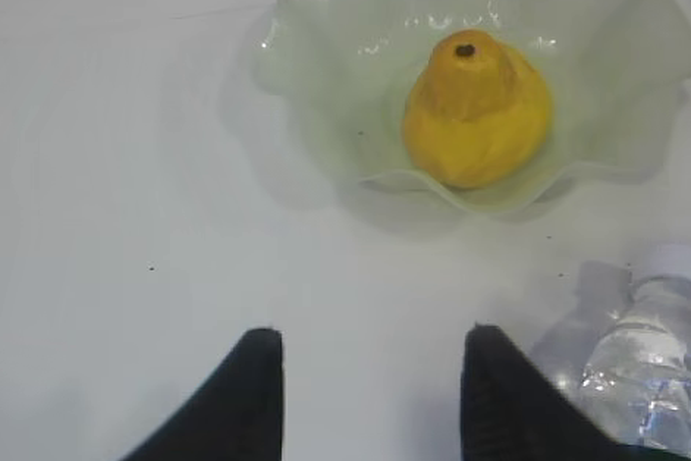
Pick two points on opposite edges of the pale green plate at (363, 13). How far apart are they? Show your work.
Actual span ≈ 20.6 cm
Opposite edges: (275, 12), (677, 101)
Span in pixels = √((677 − 275)² + (101 − 12)²) = 412 px
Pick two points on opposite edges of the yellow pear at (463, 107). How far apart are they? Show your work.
Actual span ≈ 6.8 cm
Opposite edges: (417, 81), (537, 149)
Span in pixels = √((537 − 417)² + (149 − 81)²) = 138 px
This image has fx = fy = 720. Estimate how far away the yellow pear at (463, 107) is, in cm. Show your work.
Depth = focal length × actual span ÷ span in pixels = 720 × 6.8 ÷ 138 = 35.5 cm
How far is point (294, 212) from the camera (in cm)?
37.3
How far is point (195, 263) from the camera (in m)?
0.357
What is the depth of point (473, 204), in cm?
35.9
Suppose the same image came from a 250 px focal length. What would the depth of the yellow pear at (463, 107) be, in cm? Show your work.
Depth = focal length × actual span ÷ span in pixels = 250 × 6.8 ÷ 138 = 12.3 cm
